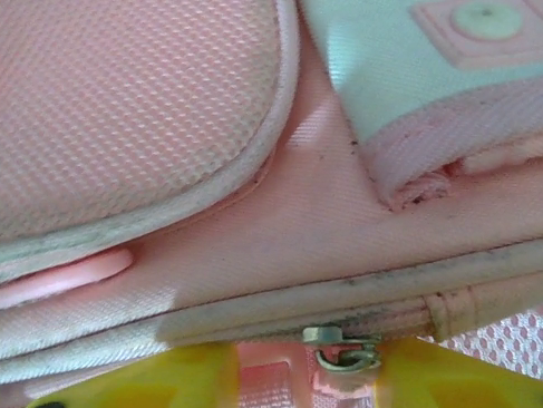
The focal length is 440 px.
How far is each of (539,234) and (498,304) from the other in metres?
0.014

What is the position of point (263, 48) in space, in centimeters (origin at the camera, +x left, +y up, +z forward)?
(0.2, 3.1, 8.7)

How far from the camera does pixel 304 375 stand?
0.087 meters

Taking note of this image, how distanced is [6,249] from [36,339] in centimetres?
1.6

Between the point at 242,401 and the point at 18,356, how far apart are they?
0.137ft

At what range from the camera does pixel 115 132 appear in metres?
0.080

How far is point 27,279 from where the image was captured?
7.9cm

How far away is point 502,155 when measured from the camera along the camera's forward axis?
0.070 metres

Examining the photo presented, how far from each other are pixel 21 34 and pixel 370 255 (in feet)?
0.265

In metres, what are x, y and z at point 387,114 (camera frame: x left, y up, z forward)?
(-0.020, 0.016, 0.075)

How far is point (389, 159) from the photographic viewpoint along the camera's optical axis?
0.074 meters

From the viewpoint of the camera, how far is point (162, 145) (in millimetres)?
79

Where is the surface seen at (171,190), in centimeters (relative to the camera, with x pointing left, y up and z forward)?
(1.7, 0.2, 7.6)

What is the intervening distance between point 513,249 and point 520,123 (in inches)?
0.86

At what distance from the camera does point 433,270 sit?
0.245 ft

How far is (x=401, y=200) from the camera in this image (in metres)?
0.074

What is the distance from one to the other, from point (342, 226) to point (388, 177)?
0.012m

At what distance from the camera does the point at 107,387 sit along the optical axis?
0.072 meters
